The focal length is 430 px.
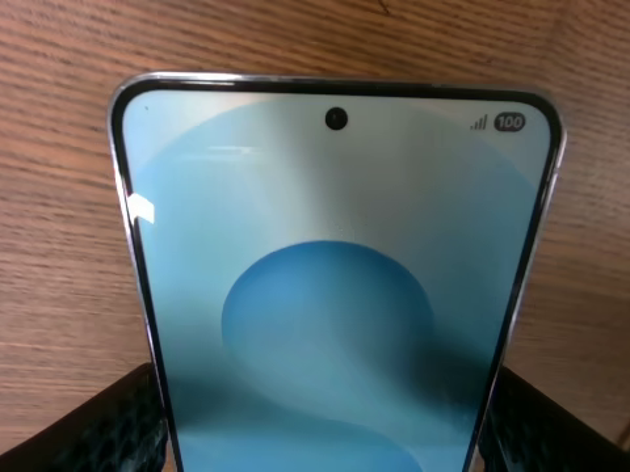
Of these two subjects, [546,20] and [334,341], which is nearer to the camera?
[334,341]

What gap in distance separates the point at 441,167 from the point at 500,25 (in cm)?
6.9

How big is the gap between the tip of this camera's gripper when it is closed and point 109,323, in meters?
0.08

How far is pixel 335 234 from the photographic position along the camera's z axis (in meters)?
0.07

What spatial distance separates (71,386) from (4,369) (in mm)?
20

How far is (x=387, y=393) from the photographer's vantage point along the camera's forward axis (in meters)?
0.09

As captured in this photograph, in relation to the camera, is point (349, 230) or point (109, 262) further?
point (109, 262)

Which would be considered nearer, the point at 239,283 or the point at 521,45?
the point at 239,283

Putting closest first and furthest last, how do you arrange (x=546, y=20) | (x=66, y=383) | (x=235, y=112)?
(x=235, y=112) < (x=546, y=20) < (x=66, y=383)

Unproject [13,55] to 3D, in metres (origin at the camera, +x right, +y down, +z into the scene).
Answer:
(-0.071, -0.043, 0.101)

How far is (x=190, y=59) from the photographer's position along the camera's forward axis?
106mm

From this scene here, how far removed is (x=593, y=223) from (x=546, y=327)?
0.04 meters

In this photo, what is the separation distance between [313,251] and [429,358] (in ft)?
0.11

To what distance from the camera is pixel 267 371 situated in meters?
0.09

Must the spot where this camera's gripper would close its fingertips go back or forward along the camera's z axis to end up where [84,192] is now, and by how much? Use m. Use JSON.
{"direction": "forward", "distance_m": 0.021}

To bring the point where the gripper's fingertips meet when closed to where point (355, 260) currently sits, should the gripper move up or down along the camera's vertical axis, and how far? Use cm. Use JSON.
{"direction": "up", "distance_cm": 3.0}

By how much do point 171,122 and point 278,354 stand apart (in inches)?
1.86

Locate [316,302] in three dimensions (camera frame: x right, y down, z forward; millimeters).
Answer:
(0, 12, 79)

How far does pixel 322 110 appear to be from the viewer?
6.4cm

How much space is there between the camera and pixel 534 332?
15.6 centimetres

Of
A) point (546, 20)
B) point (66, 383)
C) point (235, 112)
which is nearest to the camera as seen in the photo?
point (235, 112)

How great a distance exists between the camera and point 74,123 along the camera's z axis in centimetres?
10.9

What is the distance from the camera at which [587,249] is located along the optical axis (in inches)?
5.64

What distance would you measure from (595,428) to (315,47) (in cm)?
19.6

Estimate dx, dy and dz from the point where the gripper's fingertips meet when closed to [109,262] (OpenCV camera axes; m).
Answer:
(-0.062, -0.026, 0.030)

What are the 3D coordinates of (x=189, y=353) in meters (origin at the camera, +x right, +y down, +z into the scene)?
(-0.025, 0.023, 0.084)

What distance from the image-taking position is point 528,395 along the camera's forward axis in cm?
7.7
